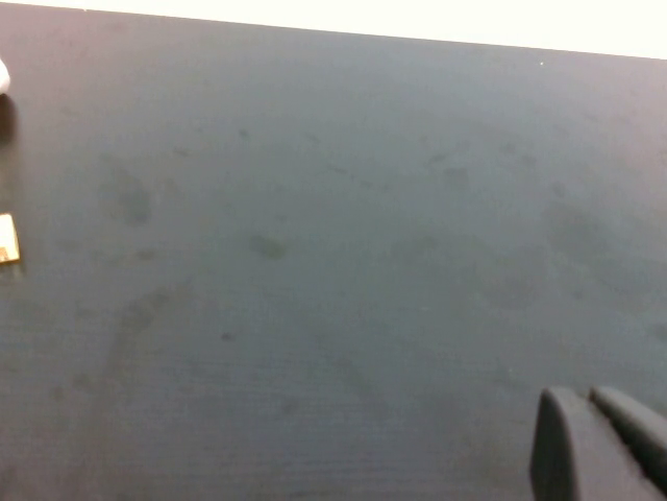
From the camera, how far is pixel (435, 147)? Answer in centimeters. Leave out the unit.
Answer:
40.9
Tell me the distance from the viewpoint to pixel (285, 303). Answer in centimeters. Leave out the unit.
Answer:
29.6
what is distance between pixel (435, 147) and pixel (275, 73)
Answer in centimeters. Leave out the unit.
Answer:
12.8
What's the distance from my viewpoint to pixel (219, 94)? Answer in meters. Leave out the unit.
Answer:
0.416
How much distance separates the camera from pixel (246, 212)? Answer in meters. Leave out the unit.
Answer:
0.337
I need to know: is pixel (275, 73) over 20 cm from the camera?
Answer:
yes
